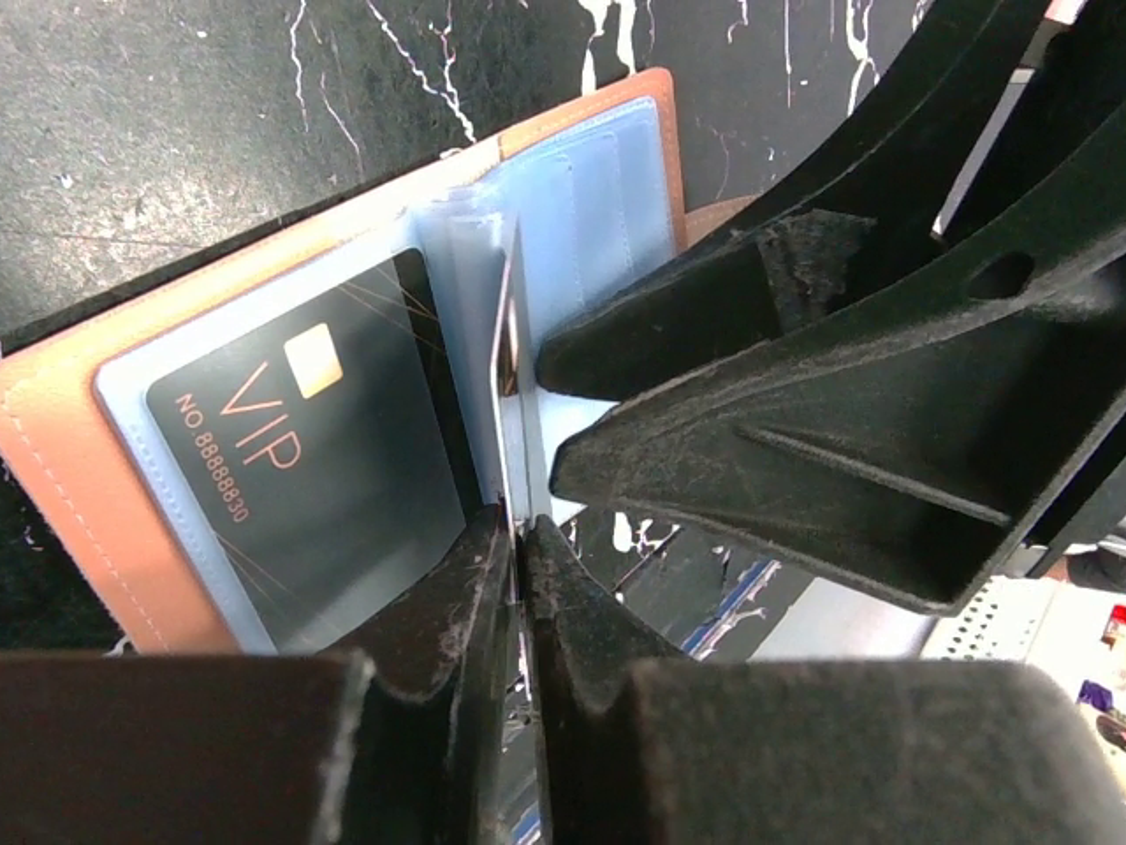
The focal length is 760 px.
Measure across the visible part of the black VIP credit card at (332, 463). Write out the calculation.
Real span ≈ 5.5 cm
Edge pixels: (211, 527), (456, 399)
Span in the image = sqrt((456 - 211)^2 + (527 - 399)^2) = 276 px
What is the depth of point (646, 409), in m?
0.136
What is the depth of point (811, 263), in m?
0.162
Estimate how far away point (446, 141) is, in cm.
14.4
